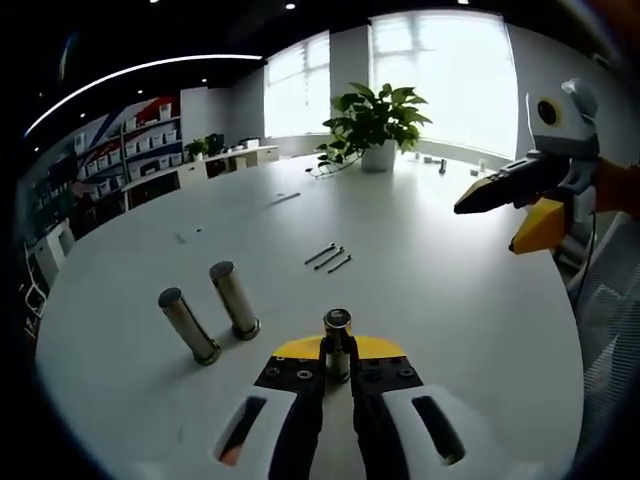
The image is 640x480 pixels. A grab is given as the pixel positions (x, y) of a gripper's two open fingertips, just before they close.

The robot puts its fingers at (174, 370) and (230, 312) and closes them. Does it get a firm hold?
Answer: No

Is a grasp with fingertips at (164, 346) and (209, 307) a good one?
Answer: Yes

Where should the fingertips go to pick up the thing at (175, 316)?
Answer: [[167, 342], [209, 313]]

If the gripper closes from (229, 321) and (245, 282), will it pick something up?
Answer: Yes

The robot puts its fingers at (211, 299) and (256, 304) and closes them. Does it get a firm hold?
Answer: Yes

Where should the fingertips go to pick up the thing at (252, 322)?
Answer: [[209, 310], [258, 292]]

